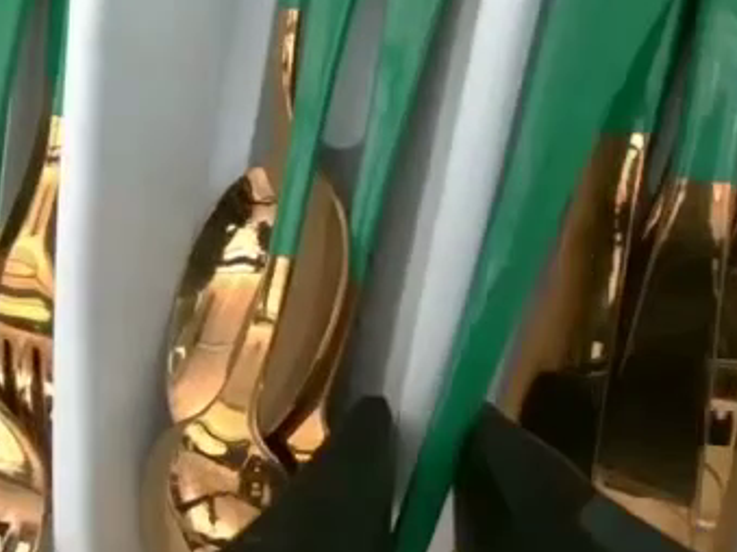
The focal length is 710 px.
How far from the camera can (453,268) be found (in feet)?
0.322

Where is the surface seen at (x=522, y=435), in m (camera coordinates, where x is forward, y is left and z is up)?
(0.089, -0.020, -0.020)

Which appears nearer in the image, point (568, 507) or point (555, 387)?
point (568, 507)

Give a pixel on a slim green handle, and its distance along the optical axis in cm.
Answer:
[440, 448], 9.8 cm

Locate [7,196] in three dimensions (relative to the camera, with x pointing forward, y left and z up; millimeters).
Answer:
(118, 61, 13)

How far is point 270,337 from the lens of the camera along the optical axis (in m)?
0.107

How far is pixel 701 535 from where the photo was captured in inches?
4.10

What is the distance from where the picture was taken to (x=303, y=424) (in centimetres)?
10.8

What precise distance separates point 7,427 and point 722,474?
116 mm

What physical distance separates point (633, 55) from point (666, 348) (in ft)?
0.136

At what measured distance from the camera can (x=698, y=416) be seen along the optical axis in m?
0.103

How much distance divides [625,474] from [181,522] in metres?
0.070

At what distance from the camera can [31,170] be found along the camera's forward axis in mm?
117

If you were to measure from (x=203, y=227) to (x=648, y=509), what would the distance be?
8.3 cm

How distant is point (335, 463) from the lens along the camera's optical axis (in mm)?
78

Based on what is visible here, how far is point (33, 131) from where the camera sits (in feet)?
0.387
